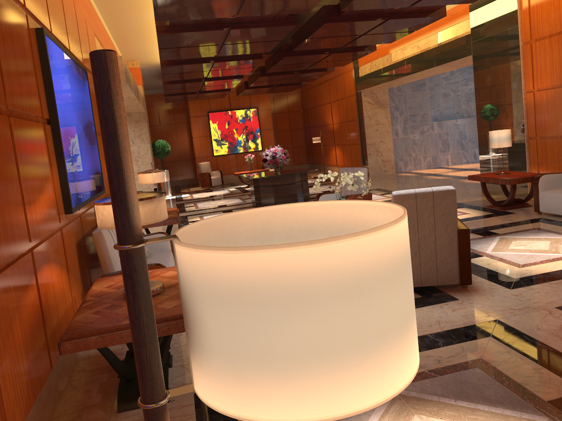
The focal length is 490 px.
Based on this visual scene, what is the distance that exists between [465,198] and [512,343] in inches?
254

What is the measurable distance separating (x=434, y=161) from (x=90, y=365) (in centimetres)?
1437

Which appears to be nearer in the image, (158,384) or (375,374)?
(375,374)

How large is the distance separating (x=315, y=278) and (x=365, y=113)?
15.4 m

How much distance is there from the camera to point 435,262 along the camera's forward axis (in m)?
4.38

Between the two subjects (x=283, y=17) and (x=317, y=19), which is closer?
(x=283, y=17)

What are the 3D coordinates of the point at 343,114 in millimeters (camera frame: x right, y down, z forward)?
(2185, -2677, 17060)

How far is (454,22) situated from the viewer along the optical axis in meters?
10.1

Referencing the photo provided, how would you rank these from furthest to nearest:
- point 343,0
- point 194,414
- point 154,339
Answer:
point 343,0 > point 194,414 > point 154,339

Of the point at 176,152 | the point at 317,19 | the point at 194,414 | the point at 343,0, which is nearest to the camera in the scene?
the point at 194,414

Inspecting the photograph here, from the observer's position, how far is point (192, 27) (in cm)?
735

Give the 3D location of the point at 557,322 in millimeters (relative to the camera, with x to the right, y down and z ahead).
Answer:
(2005, 951, 3528)

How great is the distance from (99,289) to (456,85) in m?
15.4

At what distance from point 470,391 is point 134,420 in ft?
6.40

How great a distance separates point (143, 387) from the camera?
579 millimetres

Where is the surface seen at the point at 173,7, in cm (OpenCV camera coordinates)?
(-132, -226, 598)

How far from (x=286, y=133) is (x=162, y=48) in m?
13.8

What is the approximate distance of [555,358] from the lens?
301cm

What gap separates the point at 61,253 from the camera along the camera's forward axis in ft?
11.7

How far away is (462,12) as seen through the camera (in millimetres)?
9768

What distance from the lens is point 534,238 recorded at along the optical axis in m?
5.88

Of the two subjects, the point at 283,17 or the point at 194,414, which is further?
the point at 283,17

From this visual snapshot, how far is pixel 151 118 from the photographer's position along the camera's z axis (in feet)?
67.6
